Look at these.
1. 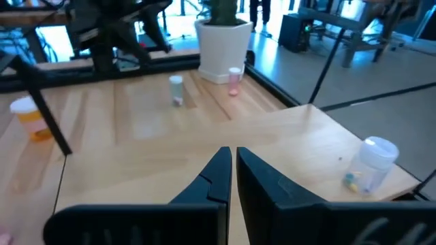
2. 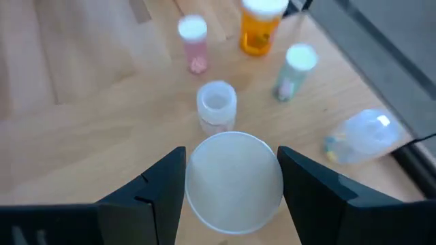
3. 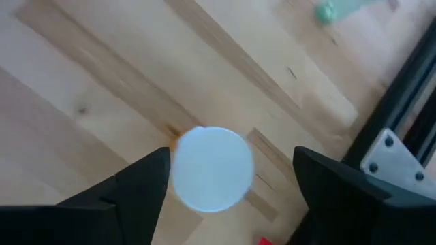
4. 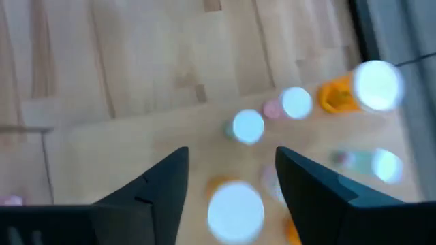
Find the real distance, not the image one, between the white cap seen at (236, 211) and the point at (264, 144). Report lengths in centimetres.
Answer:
9.1
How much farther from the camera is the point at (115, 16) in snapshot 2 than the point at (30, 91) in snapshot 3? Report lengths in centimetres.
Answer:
19.4
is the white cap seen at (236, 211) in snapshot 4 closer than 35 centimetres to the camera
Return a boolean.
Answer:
true
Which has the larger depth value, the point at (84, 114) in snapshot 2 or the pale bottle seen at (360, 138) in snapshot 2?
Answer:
point at (84, 114) in snapshot 2
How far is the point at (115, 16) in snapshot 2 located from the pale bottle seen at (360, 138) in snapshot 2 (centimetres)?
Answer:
37.0
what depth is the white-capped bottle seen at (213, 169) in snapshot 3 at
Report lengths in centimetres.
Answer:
13.2
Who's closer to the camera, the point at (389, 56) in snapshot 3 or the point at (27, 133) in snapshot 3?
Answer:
point at (27, 133) in snapshot 3
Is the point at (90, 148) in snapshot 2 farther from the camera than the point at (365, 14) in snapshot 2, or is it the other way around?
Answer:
point at (365, 14) in snapshot 2
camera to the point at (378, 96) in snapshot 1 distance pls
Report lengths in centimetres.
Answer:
225.6
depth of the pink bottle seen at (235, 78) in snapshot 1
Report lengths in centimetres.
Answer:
49.6
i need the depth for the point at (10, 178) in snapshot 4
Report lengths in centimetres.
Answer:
25.3
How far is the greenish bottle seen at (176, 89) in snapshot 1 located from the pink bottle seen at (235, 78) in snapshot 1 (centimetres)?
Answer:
13.3
